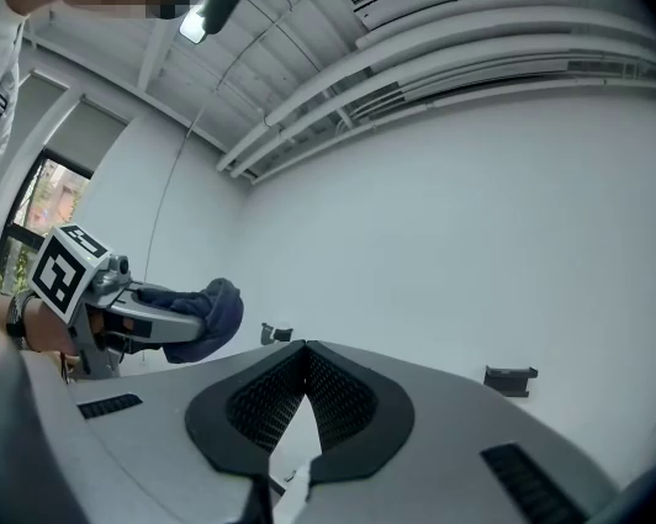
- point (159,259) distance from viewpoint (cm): 125.1
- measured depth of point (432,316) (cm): 69.5
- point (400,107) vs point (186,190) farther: point (186,190)
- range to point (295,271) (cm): 119.0
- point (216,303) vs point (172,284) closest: point (216,303)
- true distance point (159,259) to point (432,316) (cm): 197.1
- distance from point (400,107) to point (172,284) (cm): 232.2
